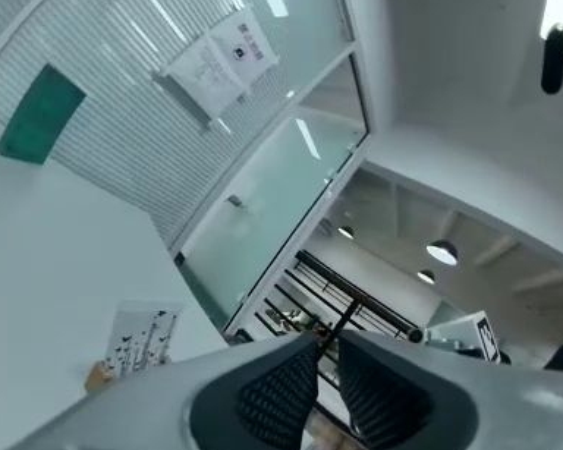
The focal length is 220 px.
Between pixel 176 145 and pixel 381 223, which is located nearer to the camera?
pixel 176 145

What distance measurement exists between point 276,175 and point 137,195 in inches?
58.43

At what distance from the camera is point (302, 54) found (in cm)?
109.7

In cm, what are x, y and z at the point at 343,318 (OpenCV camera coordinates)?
(50.3, 80.5, 174.1)

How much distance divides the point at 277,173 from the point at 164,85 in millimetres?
1522

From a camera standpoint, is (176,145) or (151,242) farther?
(176,145)

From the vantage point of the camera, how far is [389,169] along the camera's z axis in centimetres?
191.0

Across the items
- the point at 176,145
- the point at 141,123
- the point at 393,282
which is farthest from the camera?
the point at 393,282

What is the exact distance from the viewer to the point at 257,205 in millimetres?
2238

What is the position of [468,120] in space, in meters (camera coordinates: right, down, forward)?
(1.946, -1.157, 1.704)

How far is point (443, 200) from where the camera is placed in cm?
166.1

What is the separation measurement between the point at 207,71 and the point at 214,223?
1.741 meters

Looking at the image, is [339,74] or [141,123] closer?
[141,123]

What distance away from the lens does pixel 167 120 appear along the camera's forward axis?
88.8cm

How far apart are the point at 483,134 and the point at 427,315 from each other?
538.1 cm

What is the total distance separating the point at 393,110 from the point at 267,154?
4.756 ft

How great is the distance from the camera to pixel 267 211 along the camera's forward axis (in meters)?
2.162

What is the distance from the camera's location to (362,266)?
20.547 ft

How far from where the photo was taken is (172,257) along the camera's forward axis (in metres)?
1.216

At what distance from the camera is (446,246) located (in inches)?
106.25

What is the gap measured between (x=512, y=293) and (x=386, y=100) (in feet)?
19.589

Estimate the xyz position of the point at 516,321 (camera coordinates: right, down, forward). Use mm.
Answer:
(6381, 2843, 3718)

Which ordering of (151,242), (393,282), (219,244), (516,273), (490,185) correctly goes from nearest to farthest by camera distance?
(151,242) < (490,185) < (219,244) < (516,273) < (393,282)
